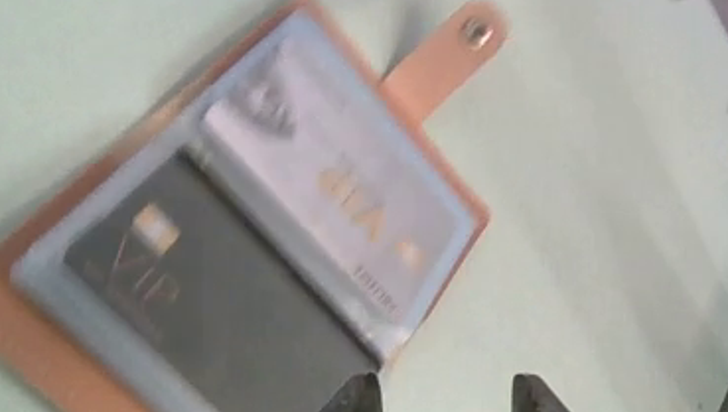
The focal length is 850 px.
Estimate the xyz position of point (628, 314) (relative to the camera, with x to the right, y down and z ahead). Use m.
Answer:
(0.120, 0.049, 0.373)

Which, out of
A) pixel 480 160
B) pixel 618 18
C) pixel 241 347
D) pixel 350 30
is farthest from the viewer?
pixel 618 18

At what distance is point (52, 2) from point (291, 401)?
0.123 m

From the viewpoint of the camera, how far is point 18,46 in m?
0.228

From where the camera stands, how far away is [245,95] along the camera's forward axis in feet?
0.844

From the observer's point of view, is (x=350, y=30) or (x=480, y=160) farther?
(x=480, y=160)

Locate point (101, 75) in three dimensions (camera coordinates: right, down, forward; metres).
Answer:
(-0.070, -0.034, 0.241)

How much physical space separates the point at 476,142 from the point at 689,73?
226 mm

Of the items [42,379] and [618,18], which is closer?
[42,379]

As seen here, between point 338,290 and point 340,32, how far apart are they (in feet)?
0.334

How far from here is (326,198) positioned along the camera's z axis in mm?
263

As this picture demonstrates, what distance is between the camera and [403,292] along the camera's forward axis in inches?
10.67

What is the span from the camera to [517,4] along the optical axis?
0.397 m

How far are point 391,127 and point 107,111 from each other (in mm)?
98

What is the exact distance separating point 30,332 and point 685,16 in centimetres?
45.1

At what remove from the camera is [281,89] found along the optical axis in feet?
0.876

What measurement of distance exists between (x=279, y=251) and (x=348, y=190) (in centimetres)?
3.7

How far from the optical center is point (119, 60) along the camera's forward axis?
0.246m

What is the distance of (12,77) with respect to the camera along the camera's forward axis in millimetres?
224

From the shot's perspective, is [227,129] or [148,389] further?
[227,129]

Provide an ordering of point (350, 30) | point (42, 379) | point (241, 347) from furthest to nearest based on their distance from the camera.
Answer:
1. point (350, 30)
2. point (241, 347)
3. point (42, 379)

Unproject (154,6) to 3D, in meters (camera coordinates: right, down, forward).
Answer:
(-0.060, -0.057, 0.261)

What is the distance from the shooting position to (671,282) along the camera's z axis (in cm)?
40.7
